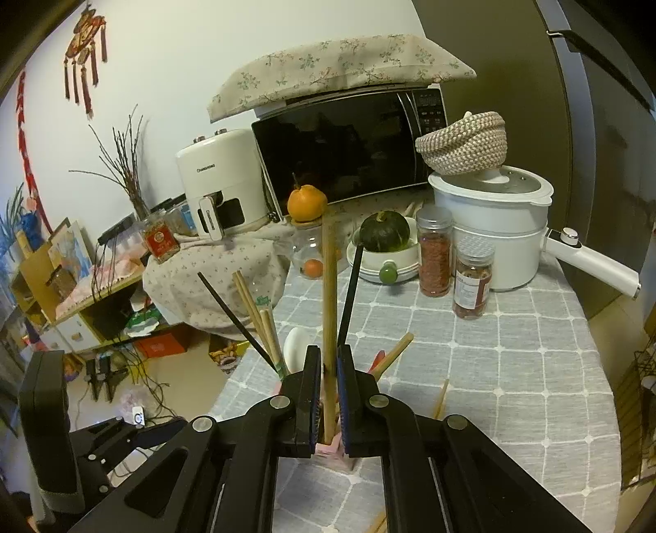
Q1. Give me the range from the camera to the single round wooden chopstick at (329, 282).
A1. Roughly 13.8 centimeters.

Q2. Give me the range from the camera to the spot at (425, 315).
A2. Roughly 38.9 centimeters.

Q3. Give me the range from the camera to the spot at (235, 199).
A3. Roughly 59.4 centimeters.

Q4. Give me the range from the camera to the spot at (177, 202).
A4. Roughly 67.6 centimeters.

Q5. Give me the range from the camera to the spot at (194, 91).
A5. Roughly 57.6 centimeters.

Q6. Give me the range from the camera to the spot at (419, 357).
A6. Roughly 32.9 centimeters.

